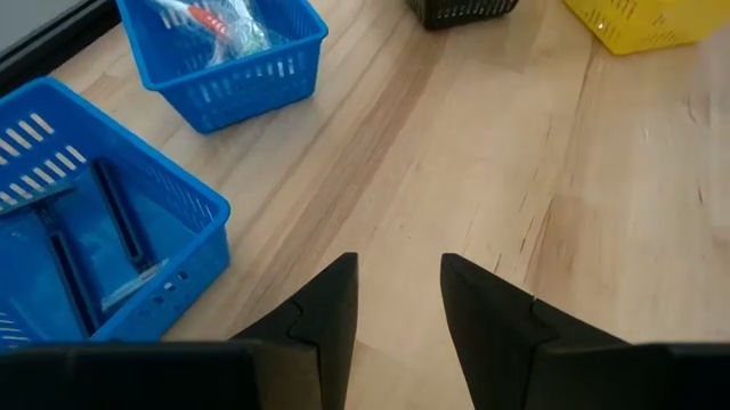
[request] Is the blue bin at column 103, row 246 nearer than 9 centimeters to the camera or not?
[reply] no
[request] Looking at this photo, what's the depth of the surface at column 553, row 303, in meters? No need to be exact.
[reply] Somewhere near 0.20 meters.
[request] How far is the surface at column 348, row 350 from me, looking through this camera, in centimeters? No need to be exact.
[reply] 9 centimeters, roughly.
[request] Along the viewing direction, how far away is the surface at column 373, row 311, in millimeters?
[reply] It's about 199 millimeters away.
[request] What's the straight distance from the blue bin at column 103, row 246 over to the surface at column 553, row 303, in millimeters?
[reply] It comes to 259 millimeters.
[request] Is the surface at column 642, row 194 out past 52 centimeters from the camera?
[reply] no
